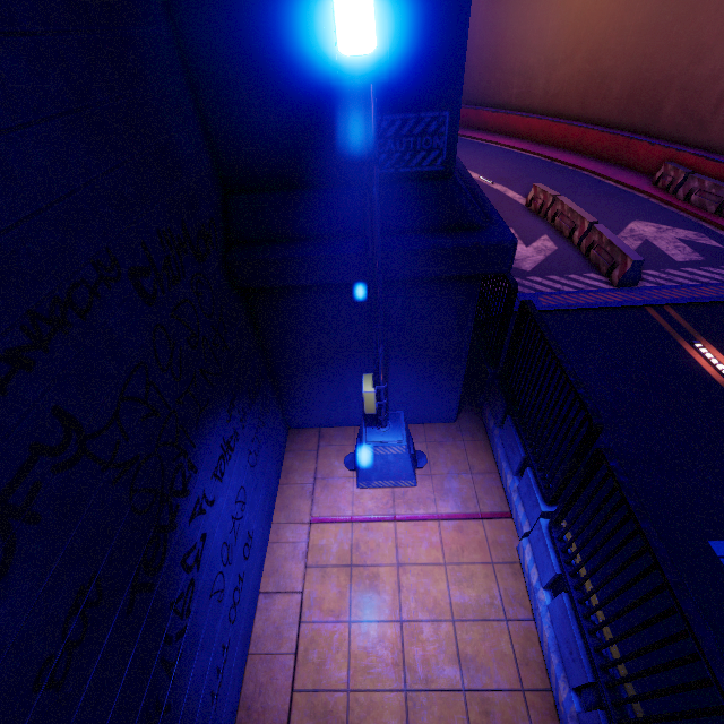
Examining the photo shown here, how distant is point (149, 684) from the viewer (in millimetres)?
2842

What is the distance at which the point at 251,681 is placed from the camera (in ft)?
15.0

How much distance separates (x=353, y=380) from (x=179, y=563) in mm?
3824

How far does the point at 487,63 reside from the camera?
24031 millimetres

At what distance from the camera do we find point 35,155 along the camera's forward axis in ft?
6.81

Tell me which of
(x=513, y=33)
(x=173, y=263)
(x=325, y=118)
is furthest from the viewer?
(x=513, y=33)

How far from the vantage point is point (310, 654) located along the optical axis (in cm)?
473

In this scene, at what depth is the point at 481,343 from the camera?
7.41 metres

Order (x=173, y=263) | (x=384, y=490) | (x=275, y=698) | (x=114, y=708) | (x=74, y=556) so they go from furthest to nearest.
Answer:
(x=384, y=490)
(x=275, y=698)
(x=173, y=263)
(x=114, y=708)
(x=74, y=556)

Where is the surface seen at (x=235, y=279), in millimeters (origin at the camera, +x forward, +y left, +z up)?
(4789, 1669, 1085)

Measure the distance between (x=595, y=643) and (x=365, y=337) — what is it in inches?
180

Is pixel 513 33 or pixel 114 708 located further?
pixel 513 33

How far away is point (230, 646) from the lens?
428 centimetres

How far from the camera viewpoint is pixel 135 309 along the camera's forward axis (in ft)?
9.42

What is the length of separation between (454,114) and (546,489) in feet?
16.1

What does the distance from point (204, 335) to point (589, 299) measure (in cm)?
1041

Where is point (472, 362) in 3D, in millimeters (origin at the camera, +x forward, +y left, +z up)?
(7887, -2403, -12)

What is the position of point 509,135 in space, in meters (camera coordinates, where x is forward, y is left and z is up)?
(24.03, -9.80, 15.06)

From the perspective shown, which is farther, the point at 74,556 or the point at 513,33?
the point at 513,33

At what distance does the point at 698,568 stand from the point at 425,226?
6.34 metres

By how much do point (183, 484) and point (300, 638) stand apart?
304cm

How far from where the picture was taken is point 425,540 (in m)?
5.68
